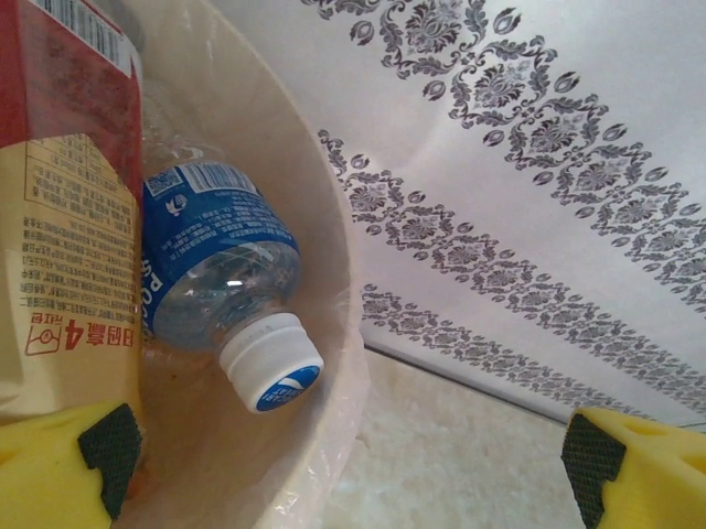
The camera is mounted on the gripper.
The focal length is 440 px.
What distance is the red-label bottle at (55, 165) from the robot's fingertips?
9.7 cm

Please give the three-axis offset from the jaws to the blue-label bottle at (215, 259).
Left by 4.3 cm, up by 1.4 cm, forward by 5.6 cm

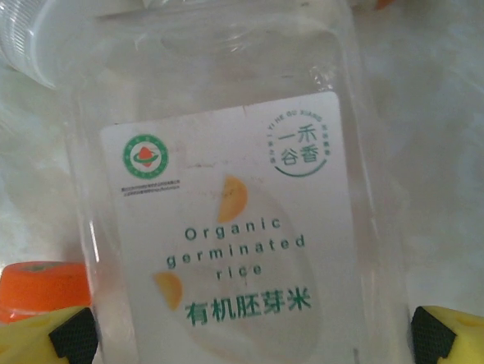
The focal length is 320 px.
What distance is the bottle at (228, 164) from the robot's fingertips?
4.6 cm

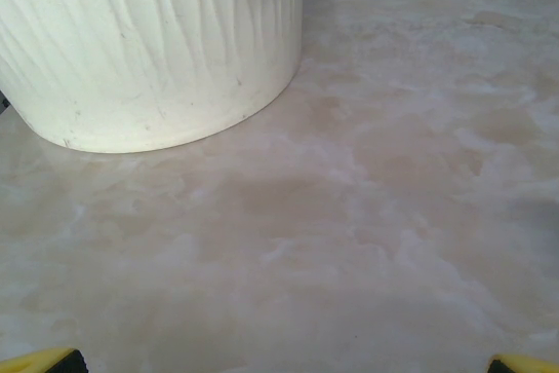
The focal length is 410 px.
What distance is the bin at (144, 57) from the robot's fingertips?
17.6 cm

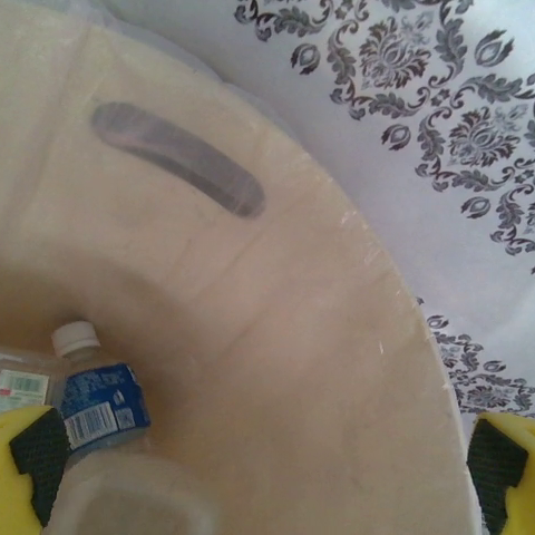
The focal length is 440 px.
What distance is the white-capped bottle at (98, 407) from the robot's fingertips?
21.3 cm

